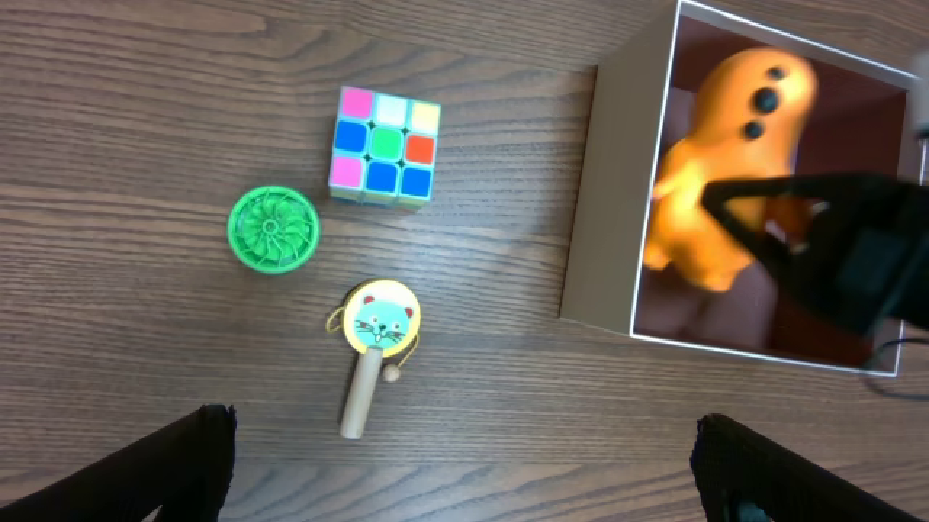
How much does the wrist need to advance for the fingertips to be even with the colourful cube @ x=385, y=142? ~18.8 cm
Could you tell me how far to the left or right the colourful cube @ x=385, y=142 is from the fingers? 4.4 cm left
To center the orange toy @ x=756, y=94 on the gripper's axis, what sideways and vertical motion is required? 16.3 cm right, then 4.1 cm up
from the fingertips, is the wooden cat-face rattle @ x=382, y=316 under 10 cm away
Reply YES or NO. NO
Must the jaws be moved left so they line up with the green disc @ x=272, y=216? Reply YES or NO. YES
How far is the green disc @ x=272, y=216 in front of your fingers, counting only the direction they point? ~18.8 cm
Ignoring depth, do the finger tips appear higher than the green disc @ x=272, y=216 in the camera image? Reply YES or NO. NO
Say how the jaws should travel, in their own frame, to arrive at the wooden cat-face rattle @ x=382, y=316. 5.2 cm left, then 8.9 cm down, then 18.0 cm forward
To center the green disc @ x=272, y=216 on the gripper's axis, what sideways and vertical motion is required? 11.3 cm left, then 2.5 cm down
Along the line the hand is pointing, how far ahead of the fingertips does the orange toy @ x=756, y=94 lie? ~20.6 cm
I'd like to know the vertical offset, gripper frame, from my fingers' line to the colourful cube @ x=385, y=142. 1.8 cm up
